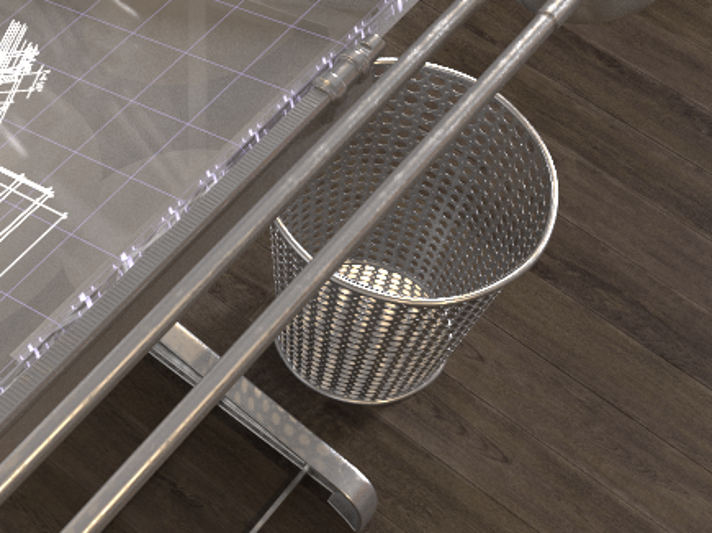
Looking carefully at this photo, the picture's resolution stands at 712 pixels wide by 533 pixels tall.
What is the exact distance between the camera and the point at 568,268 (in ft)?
6.98

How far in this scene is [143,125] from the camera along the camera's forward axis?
3.47 feet

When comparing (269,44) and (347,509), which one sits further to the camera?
(347,509)

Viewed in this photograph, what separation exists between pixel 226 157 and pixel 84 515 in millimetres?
337

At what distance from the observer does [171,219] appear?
3.25ft

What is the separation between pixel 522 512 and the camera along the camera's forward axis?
1.92 meters

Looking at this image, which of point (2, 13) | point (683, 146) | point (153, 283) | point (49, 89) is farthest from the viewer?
point (683, 146)

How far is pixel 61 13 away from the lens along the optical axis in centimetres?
117

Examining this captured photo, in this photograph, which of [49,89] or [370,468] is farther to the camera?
[370,468]

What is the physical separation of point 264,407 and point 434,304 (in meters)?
0.32

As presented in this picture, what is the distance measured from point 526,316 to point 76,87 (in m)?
1.09

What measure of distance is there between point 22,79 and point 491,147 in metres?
1.20

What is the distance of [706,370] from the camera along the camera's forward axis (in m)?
2.07

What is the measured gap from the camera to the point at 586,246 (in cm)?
215

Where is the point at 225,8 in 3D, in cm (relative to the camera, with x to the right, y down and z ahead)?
(-10, -21, 114)

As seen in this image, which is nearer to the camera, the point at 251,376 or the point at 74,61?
the point at 74,61

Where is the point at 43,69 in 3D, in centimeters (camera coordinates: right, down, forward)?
(-25, -15, 112)

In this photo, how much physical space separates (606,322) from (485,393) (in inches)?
8.5

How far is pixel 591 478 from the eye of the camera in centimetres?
196

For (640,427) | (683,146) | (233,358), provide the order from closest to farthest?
1. (233,358)
2. (640,427)
3. (683,146)

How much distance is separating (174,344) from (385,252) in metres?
0.39

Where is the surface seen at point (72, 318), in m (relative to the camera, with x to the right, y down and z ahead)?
(-0.18, 0.03, 0.94)

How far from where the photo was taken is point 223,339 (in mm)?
1982
